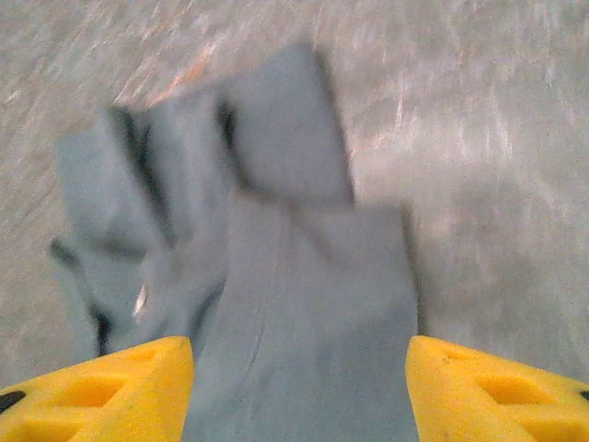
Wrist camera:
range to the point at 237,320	0.187 metres
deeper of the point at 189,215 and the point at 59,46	the point at 59,46
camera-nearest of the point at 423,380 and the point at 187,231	the point at 423,380
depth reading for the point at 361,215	0.181 metres
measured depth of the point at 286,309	0.181 metres
